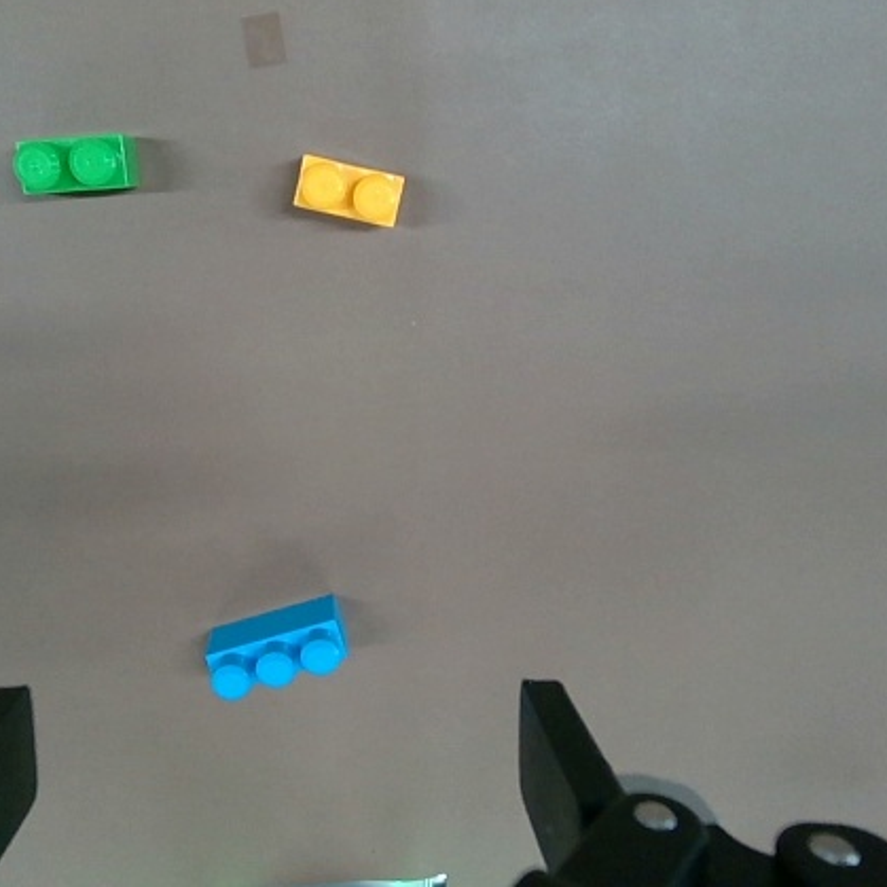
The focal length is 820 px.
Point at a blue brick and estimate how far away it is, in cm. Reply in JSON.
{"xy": [263, 648], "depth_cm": 57.0}
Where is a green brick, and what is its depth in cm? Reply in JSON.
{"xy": [60, 166], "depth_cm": 47.3}
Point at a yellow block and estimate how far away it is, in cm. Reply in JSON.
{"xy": [341, 189], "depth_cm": 48.7}
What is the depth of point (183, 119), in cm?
51.1
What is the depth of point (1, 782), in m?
0.137
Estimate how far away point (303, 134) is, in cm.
51.6
